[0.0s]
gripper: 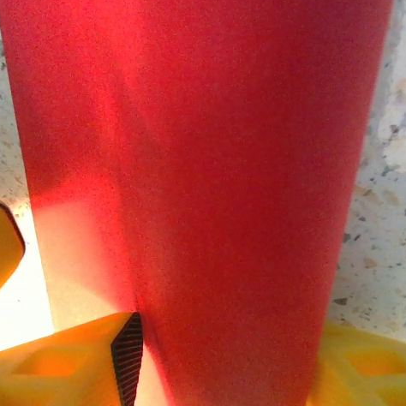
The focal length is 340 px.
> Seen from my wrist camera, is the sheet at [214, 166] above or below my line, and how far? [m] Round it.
up: 0.05 meters
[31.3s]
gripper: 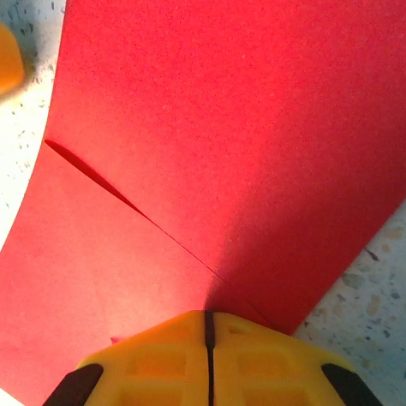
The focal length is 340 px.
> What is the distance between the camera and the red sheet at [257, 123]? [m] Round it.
0.07 meters
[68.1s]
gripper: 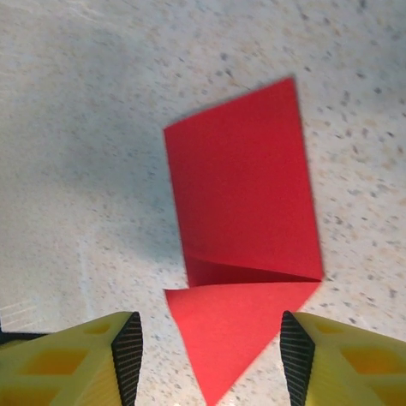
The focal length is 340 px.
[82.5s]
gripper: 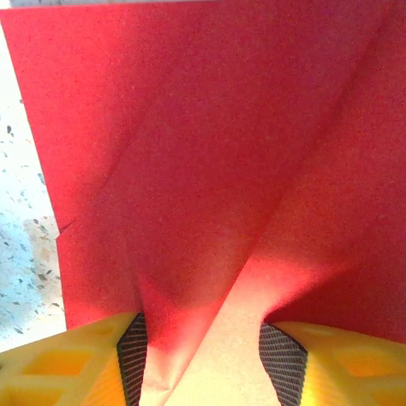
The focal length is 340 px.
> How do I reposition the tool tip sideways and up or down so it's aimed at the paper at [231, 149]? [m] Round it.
right: 0.00 meters / up: 0.05 meters
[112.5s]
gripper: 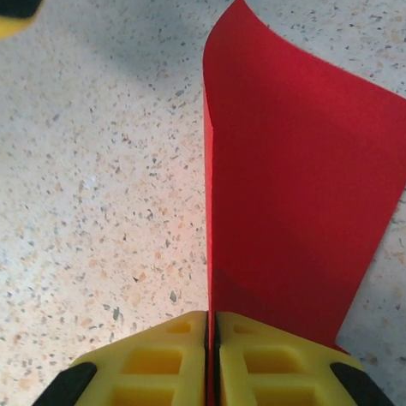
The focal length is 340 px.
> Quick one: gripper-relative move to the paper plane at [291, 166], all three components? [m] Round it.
right: 0.03 meters / up: 0.02 meters / forward: 0.06 meters
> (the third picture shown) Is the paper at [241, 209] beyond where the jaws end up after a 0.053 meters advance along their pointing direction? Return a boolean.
true
